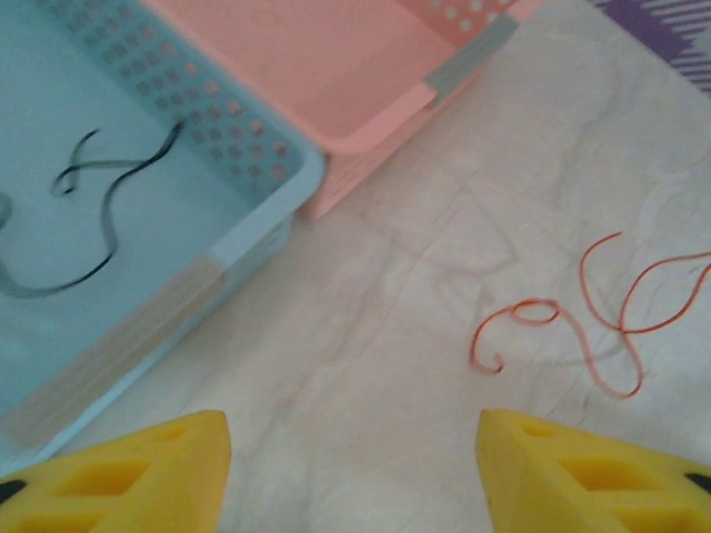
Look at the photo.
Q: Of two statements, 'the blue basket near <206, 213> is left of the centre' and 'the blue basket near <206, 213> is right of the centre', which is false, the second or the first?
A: the second
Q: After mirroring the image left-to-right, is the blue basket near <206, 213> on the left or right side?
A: right
